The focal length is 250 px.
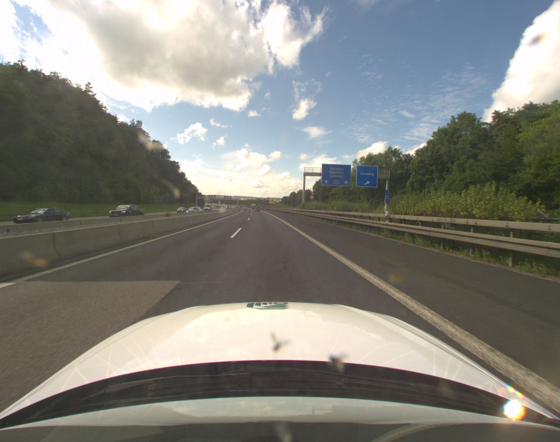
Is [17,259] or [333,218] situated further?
[333,218]

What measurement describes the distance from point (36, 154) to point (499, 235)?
263 feet

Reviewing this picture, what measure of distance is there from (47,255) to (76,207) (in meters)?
55.6

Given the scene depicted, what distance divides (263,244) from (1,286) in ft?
24.2

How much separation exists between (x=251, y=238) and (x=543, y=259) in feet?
33.0

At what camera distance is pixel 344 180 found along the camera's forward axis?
4797cm

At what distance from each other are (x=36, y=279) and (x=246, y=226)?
15511 mm

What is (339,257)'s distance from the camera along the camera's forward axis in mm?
7797

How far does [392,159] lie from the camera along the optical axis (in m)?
56.3

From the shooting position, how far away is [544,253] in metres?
6.24

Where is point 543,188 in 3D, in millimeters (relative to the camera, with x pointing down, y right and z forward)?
(-3141, 24834, 25622)

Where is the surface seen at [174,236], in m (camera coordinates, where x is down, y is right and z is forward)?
(0.80, -5.67, 13.33)

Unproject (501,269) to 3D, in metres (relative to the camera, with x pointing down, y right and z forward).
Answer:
(1.10, 5.20, 6.43)

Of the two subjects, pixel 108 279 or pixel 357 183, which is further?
pixel 357 183

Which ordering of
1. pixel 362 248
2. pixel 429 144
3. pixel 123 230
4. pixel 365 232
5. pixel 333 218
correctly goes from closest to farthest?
pixel 362 248
pixel 123 230
pixel 365 232
pixel 333 218
pixel 429 144

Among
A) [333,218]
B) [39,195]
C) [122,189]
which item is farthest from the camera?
[122,189]

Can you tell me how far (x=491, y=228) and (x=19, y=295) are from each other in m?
12.0

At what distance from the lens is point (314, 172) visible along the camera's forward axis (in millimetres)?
48603

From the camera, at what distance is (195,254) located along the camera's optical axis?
27.1 feet

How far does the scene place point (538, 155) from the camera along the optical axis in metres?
23.0

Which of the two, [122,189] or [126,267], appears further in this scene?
[122,189]

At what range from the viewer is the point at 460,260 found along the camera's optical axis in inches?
288

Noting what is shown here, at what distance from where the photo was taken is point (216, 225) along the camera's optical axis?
21.7m
